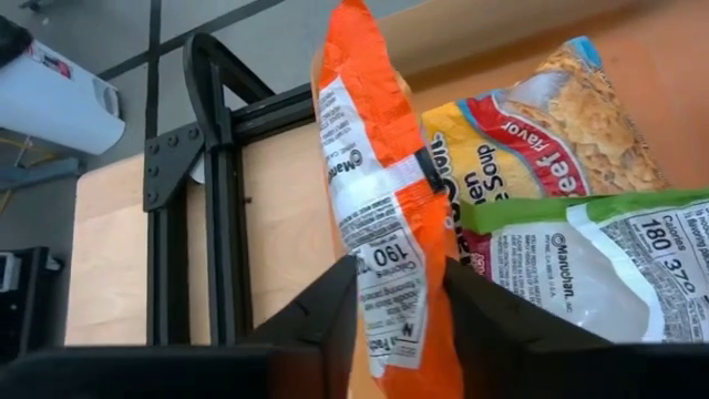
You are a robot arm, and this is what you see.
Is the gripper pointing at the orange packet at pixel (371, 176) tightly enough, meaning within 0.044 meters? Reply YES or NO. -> YES
